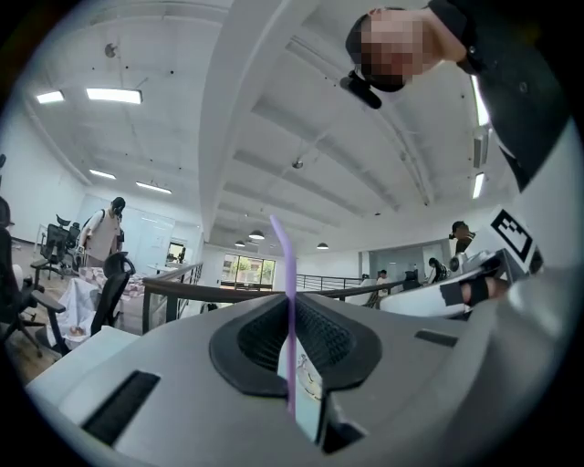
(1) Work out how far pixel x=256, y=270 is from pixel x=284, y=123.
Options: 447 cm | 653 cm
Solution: 653 cm
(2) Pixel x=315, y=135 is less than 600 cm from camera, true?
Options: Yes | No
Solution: Yes
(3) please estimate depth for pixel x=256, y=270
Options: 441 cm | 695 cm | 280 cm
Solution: 695 cm
